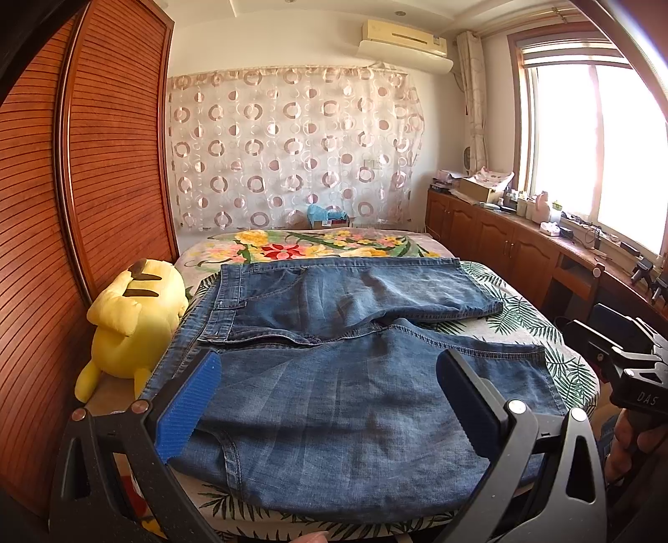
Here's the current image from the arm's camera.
Where in the image do you see a yellow plush toy, and how far from the camera (in m)? Write "none" for anything that's not in the picture.
(x=134, y=322), 0.44 m
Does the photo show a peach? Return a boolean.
false
What's the 3D distance the floral bedsheet at pixel (x=317, y=249) to point (x=463, y=199)? Write "none" for anything that's not in the picture.
1.28 m
